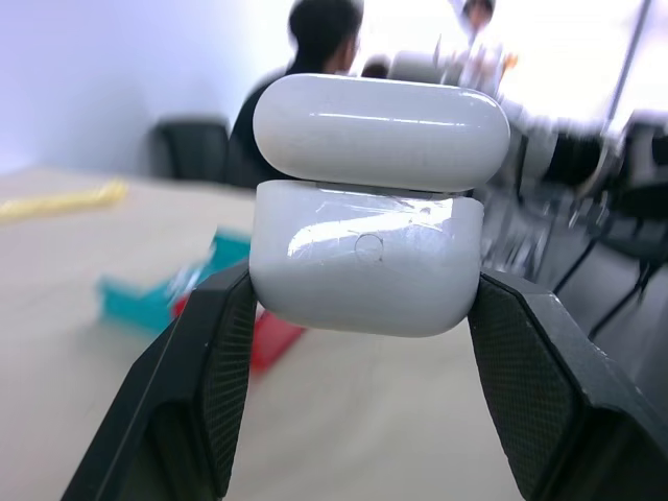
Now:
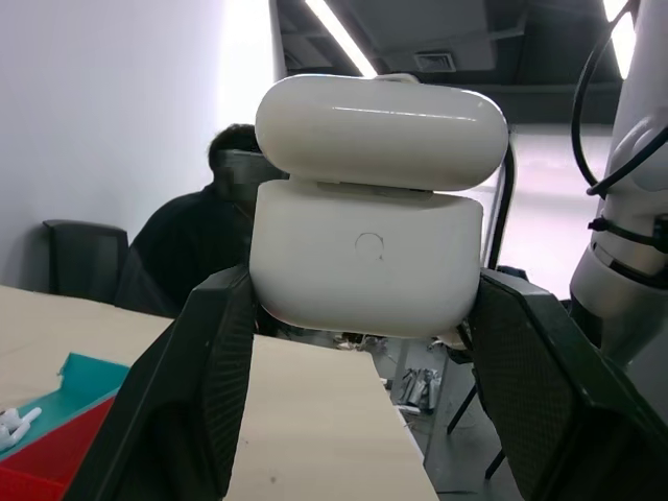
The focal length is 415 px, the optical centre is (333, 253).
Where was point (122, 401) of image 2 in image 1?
on the gripper
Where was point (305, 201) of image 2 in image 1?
moved
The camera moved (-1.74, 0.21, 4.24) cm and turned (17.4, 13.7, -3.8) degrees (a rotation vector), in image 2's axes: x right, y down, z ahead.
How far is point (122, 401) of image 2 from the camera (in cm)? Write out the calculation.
In image 1: it moves with the camera, so can't triangulate
Depth by eye ≈ 6.0 cm
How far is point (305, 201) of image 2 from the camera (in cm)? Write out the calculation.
In image 1: it moved, so can't triangulate
Depth by eye ≈ 8.8 cm
